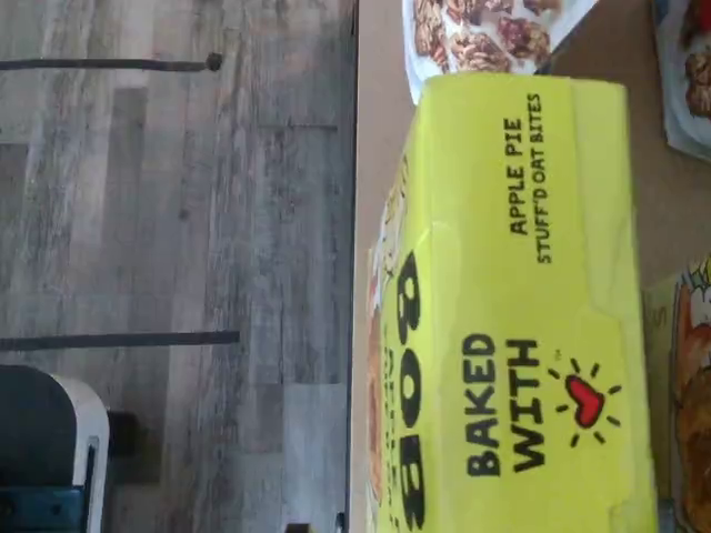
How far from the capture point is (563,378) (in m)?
0.139

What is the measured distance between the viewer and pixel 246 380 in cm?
100.1

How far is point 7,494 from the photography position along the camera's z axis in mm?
621

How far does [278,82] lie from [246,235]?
10.76 inches

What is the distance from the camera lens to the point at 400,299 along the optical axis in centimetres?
17.1

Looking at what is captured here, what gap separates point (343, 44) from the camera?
3.762 feet

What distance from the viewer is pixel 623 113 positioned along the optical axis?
0.518ft

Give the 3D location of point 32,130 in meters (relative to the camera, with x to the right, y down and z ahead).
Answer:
(-0.540, -0.241, 1.097)

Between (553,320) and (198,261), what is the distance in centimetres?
95.4

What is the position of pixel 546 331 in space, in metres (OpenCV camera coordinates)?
(0.038, 0.011, 0.141)

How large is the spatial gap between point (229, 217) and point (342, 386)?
1.063ft

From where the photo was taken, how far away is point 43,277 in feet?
3.396

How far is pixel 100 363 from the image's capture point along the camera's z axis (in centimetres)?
100.3

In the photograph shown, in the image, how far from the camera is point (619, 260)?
0.147m

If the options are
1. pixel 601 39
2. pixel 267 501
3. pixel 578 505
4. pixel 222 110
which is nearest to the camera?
pixel 578 505

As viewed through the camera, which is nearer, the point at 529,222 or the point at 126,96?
the point at 529,222

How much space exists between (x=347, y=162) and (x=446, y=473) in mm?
986

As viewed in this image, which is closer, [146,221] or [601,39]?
[601,39]

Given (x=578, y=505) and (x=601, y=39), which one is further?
(x=601, y=39)

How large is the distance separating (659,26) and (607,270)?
0.765 feet

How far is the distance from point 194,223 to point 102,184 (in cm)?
16.3

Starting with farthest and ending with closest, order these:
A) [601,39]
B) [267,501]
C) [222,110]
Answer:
[222,110], [267,501], [601,39]

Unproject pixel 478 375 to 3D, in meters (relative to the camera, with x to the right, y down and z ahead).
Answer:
(0.024, 0.020, 0.139)
